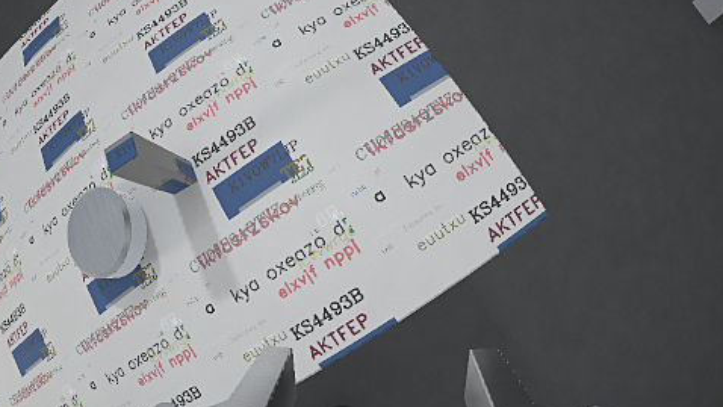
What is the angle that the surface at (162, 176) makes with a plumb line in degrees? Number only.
0

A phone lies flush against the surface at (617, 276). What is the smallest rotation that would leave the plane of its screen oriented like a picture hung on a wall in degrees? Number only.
90

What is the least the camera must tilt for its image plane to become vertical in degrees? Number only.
81

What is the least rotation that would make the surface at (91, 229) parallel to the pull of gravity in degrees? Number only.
90

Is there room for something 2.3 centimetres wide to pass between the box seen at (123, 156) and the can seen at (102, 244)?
yes

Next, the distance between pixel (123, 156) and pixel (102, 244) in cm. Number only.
11.3

